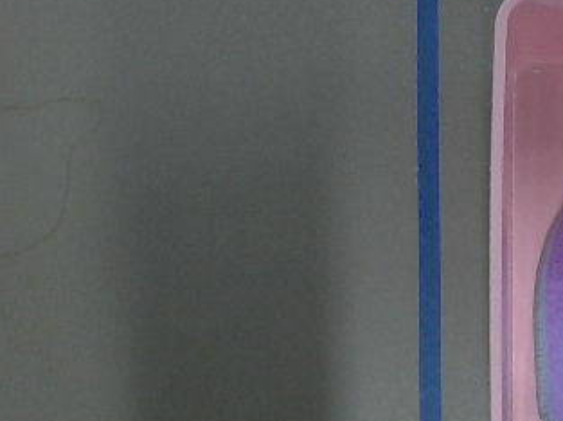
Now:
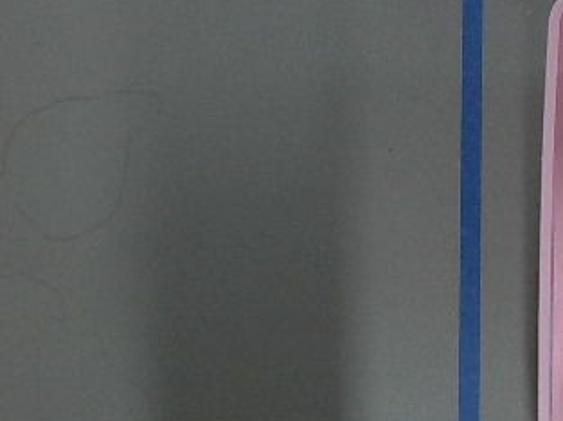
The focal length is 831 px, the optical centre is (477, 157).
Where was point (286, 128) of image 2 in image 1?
[235, 135]
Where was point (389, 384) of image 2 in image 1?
[347, 398]
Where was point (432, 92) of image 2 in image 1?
[387, 94]
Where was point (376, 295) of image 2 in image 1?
[332, 307]
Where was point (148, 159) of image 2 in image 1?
[91, 170]
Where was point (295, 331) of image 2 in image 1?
[249, 346]
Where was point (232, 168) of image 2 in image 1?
[180, 177]
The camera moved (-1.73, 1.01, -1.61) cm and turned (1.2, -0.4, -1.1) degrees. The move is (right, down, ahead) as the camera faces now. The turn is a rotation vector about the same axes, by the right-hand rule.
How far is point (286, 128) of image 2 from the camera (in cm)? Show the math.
Same point in image 1: (235, 135)
Lens distortion: small
With the camera's turn undone = (235, 135) rotated by (-1.2, 0.4, 1.1) degrees = (242, 148)
Disparity in x = 242 − 286 = -44 px
Pixels from centre = 242 − 477 = -235 px
Depth = (focal length × move right − pixels from centre × move ahead) / disparity = (831 × (-1.73) − (-235) × (-1.61)) / (-44) = (-1437.63 − 378.35) / (-44) = -1815.98 / (-44) = 41.3 cm
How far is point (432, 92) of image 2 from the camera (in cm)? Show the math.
Same point in image 1: (387, 94)
Lens distortion: small
With the camera's turn undone = (387, 94) rotated by (-1.2, 0.4, 1.1) degrees = (394, 110)
Disparity in x = 394 − 432 = -38 px
Pixels from centre = 394 − 477 = -83 px
Depth = (focal length × move right − pixels from centre × move ahead) / disparity = (831 × (-1.73) − (-83) × (-1.61)) / (-38) = (-1437.63 − 133.63) / (-38) = -1571.26 / (-38) = 41.3 cm
